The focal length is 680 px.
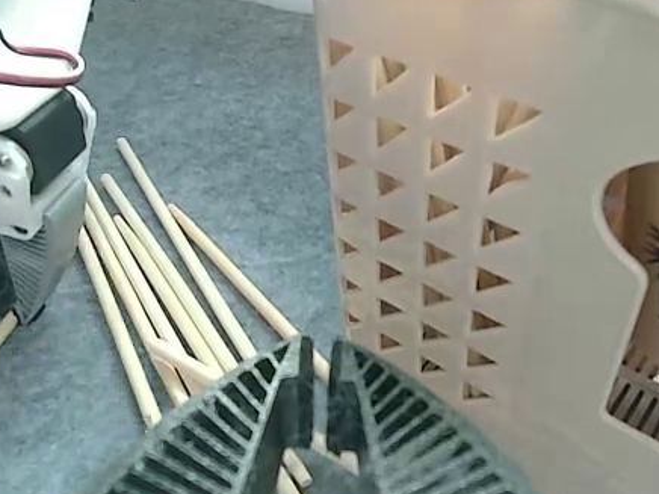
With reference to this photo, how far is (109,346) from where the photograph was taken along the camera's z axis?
0.26 meters

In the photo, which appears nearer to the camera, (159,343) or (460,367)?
(460,367)

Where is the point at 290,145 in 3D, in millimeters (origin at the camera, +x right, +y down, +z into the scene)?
(-21, -54, 362)

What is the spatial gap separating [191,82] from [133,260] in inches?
6.62

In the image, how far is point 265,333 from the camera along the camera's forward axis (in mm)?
261

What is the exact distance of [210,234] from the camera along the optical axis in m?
0.31

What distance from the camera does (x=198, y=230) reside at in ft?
1.00

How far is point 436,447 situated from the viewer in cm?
9.9

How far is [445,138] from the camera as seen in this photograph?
0.486ft

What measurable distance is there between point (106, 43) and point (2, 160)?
0.29 meters

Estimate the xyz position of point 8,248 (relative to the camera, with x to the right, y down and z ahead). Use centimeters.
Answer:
(-11.0, 0.0, 23.9)

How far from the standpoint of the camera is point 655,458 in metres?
0.16

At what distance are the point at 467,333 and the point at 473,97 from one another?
0.232 feet

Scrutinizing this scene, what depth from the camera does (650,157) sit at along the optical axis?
0.383ft

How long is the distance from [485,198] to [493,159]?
0.01m

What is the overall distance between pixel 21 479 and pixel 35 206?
0.282 ft

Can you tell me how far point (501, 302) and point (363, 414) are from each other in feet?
0.23

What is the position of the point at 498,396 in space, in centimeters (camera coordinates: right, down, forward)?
(4.7, 4.2, 19.0)

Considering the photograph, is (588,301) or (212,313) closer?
(588,301)

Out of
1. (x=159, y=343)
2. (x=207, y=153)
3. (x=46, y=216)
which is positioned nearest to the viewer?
(x=46, y=216)

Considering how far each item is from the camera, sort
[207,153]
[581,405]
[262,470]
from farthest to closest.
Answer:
[207,153] → [581,405] → [262,470]

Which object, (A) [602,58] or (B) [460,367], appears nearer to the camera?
(A) [602,58]

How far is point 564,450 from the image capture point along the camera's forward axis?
183mm
